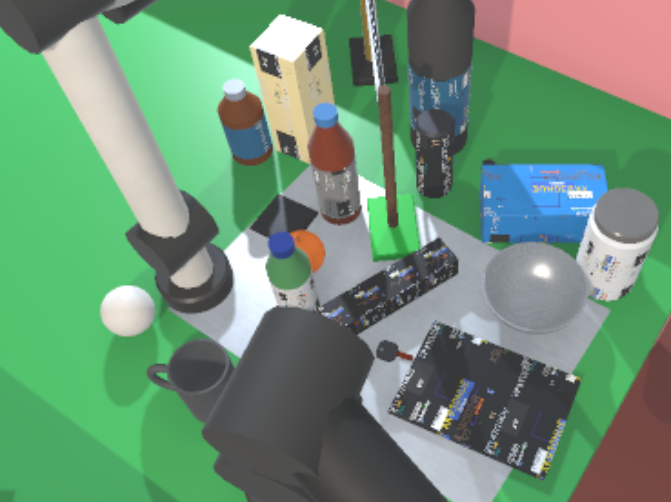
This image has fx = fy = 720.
Give me the range from the camera to the box located at (539, 202). [centimetres] Reply in plain English.
The estimated depth of the box located at (539, 202) from the camera is 94.5 cm.
How far back from the lens is pixel (180, 361)? [centimetres] Reply in plain English.
Seen from the camera, pixel (180, 361) lies at a depth of 86.2 cm.
closest to cam between pixel (386, 180) and pixel (260, 130)? Reply in plain English.
Between pixel (386, 180) and pixel (260, 130), the one more in the foreground is pixel (386, 180).
How far away does pixel (506, 431) sit from the point where this was shot? [centimetres] Reply in plain English.
The scene depth at pixel (506, 431) is 82.7 cm.
How far is pixel (328, 80) from me, looking through this camera? [centimetres] Reply in plain English.
Pixel (328, 80) appears at a camera distance of 104.4 cm.
Depth to pixel (424, 11), please. [centimetres] Reply in plain English.
Pixel (424, 11) sits 90.0 cm from the camera.
